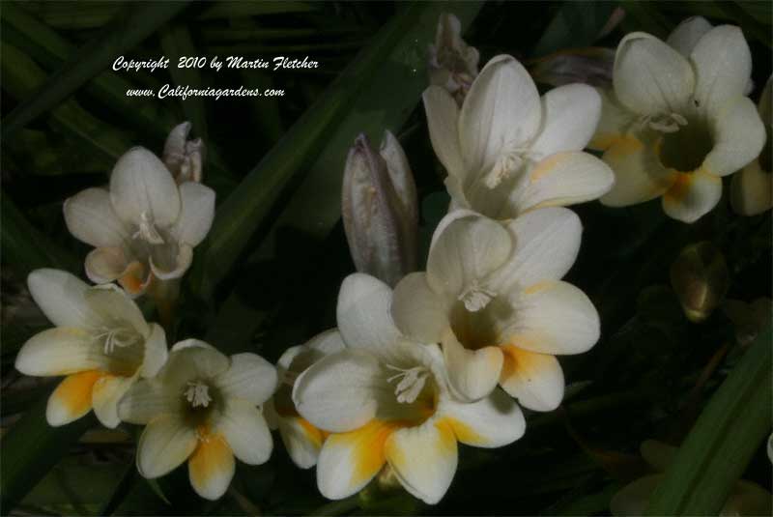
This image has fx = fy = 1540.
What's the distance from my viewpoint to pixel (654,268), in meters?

It's about 0.386 meters away.

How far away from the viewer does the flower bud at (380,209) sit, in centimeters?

Close to 31.9 centimeters.

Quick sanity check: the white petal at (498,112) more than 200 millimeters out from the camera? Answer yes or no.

Yes

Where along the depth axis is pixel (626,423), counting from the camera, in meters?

Estimated at 0.400 meters.

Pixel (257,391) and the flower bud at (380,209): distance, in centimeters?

I get 4.6 centimeters.

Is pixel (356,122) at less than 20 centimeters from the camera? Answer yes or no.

No

